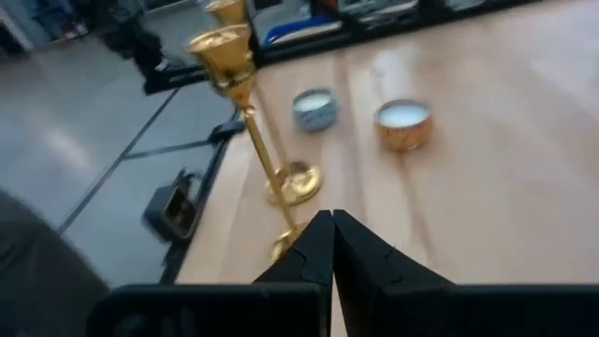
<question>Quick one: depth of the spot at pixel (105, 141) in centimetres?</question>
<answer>257 cm</answer>
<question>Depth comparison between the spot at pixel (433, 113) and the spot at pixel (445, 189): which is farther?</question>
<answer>the spot at pixel (433, 113)</answer>
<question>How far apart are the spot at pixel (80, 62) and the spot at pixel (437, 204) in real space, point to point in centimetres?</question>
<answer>644 cm</answer>
